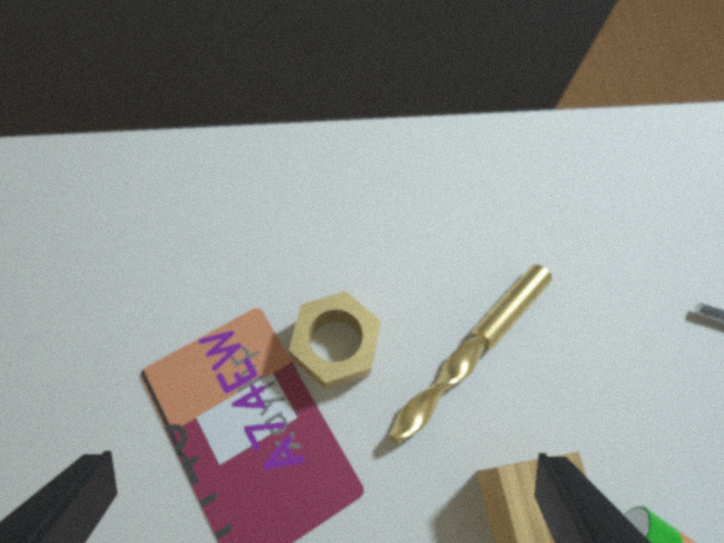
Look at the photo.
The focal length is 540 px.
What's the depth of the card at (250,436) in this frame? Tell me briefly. Roughly 0.207 m.
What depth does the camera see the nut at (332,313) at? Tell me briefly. About 0.216 m.
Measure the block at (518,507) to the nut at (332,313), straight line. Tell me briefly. Close to 0.095 m.
